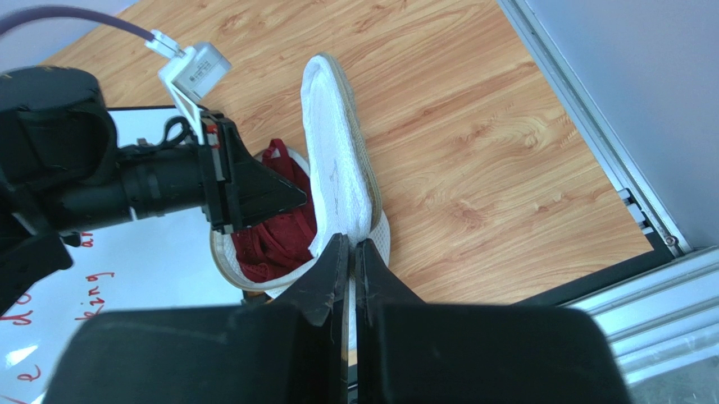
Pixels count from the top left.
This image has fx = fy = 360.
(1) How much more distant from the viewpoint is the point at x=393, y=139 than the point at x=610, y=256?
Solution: approximately 88 millimetres
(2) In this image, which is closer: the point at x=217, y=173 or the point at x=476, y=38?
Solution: the point at x=217, y=173
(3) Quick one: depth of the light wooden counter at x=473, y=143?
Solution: approximately 453 millimetres
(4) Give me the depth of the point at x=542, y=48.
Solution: approximately 489 millimetres
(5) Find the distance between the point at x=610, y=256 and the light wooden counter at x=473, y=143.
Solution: approximately 197 millimetres
